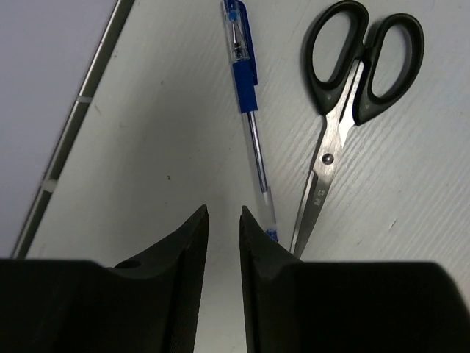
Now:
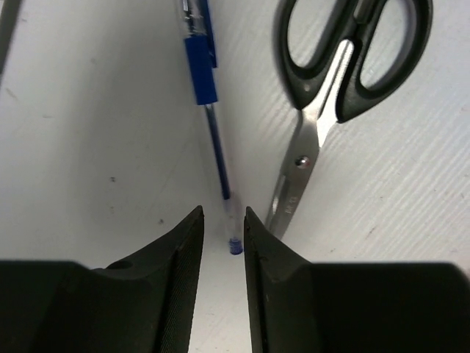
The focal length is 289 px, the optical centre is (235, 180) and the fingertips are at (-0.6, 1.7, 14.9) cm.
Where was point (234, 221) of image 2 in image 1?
[270, 212]
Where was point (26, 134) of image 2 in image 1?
[104, 141]
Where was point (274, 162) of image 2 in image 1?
[304, 161]
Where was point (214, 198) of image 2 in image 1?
[254, 192]
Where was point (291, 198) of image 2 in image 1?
[319, 191]
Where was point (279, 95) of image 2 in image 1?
[306, 106]
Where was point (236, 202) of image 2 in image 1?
[272, 195]
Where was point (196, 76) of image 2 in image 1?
[240, 91]
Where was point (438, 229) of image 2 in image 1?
[456, 222]
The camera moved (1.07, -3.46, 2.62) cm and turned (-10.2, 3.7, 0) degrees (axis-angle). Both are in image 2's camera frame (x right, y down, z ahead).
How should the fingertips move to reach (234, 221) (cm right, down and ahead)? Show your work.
Same point in image 1: (270, 212)
Lens distortion: small
With the camera's turn undone = (270, 212) rotated by (10.2, -3.7, 0) degrees = (251, 160)
Parallax in y = 160 − 221 = -61 px
Pixels from centre = 160 − 180 = -20 px
Depth = (focal length × move down − pixels from centre × move ahead) ÷ parallax = (289 × (-3.46) − (-20) × 2.62) ÷ (-61) = (-999.94 − (-52.4)) ÷ (-61) = -947.54 ÷ (-61) = 15.5 cm
Right of the camera = (x − centre x) × depth ÷ focal length = (234 − 235) × 15.5 ÷ 289 = -0.1 cm
Down from the camera = (y − centre y) × depth ÷ focal length = (221 − 180) × 15.5 ÷ 289 = 2.2 cm
From the fingertips = (right, down, depth) − fingertips = (-0.1, 2.2, 15.5) − (-0.6, 1.7, 14.9) = (0.5, 0.5, 0.6) cm
Would the fingertips close on that exact spot? yes
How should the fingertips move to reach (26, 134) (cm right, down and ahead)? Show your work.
Same point in image 1: (104, 141)
Lens distortion: small
With the camera's turn undone = (104, 141) rotated by (10.2, -3.7, 0) degrees = (75, 84)
Parallax in y = 84 − 134 = -50 px
Pixels from centre = 84 − 180 = -96 px
Depth = (focal length × move down − pixels from centre × move ahead) ÷ parallax = (289 × (-3.46) − (-96) × 2.62) ÷ (-50) = (-999.94 − (-251.52)) ÷ (-50) = -748.42 ÷ (-50) = 15.0 cm
Right of the camera ≈ -11.0 cm
Down from the camera ≈ -2.5 cm
From the fingertips = (right, down, depth) − fingertips = (-11.0, -2.5, 15.0) − (-0.6, 1.7, 14.9) = (-10.4, -4.2, 0.1) cm
Would the fingertips close on that exact spot? no
